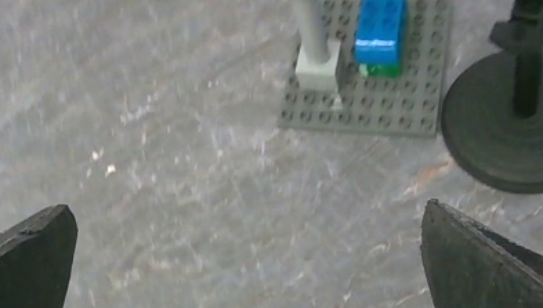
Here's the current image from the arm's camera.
depth at the spot at (130, 80) = 57.4 cm
measured depth of the spot at (148, 299) = 47.3 cm
which farther the spot at (249, 285) vs the spot at (136, 129) = the spot at (136, 129)
distance from camera to the spot at (358, 286) = 43.2 cm
